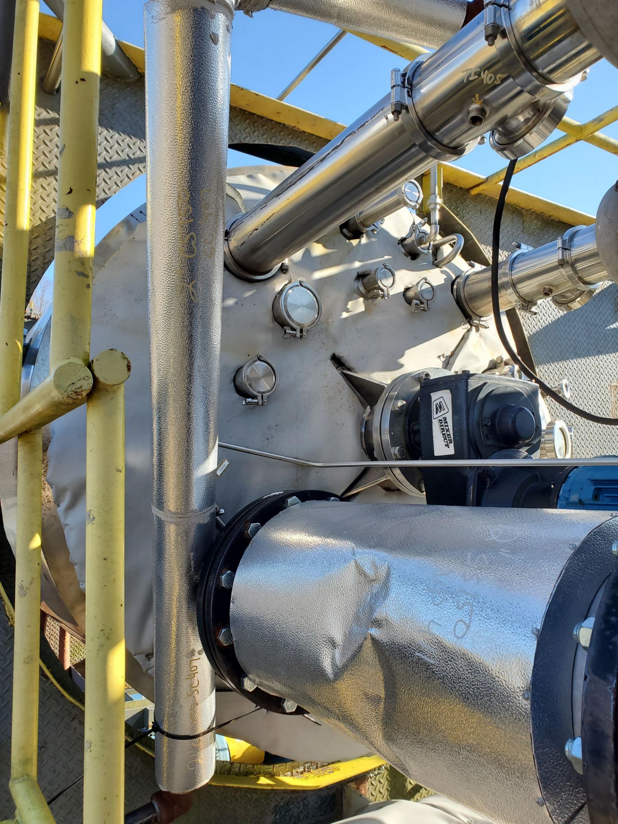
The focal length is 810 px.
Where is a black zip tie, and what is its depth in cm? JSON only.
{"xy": [162, 731], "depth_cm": 129.0}
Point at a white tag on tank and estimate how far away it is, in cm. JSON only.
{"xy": [442, 422], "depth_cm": 150.9}
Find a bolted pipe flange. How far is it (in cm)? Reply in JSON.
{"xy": [223, 593], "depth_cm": 127.4}
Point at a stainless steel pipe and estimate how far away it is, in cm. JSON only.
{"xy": [537, 275], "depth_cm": 179.0}
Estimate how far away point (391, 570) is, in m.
1.043
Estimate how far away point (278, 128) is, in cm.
224.7
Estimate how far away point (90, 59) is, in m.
1.175
